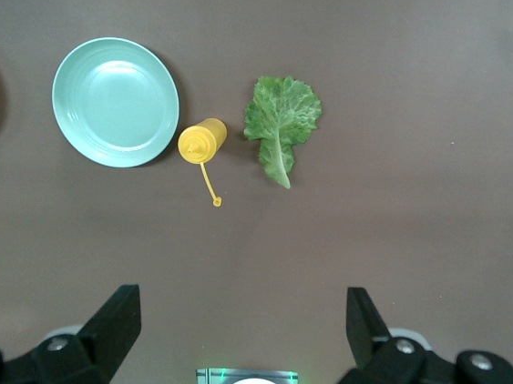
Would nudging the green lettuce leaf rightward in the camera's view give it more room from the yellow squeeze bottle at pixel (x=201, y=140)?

Yes.

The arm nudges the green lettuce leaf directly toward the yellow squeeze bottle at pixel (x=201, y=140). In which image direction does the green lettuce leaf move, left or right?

Left.

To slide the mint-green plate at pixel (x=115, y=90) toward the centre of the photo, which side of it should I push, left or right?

Left.

